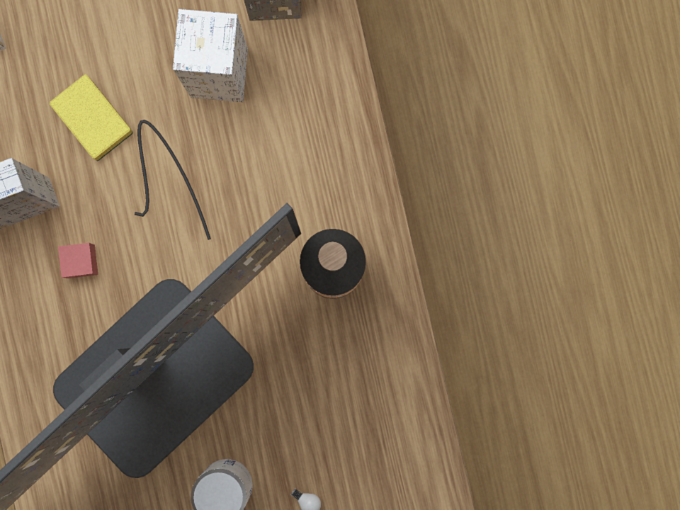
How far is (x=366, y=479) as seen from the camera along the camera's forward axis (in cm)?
164.7

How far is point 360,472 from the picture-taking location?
1.648 meters

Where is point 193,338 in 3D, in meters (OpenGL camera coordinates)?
(-0.188, -0.106, -1.646)

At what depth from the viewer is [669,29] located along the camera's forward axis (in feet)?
7.642

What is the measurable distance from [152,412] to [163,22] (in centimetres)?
50.5

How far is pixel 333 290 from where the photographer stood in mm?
1464

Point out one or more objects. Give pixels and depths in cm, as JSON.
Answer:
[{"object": "cube", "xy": [78, 261], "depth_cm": 162.2}]

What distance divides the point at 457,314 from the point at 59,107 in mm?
915

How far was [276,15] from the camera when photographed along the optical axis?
1.659 m

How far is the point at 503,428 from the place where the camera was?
228.7 cm

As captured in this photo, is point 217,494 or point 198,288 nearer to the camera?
point 198,288

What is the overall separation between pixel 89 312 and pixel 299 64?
42.0cm

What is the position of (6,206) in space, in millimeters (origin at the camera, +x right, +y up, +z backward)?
(-395, 57, -1524)

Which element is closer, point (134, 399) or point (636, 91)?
point (134, 399)

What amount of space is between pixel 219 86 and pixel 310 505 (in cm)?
53.3

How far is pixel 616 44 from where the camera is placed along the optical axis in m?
2.327

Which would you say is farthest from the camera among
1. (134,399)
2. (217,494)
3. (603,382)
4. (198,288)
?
(603,382)

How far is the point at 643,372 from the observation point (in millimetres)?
2294
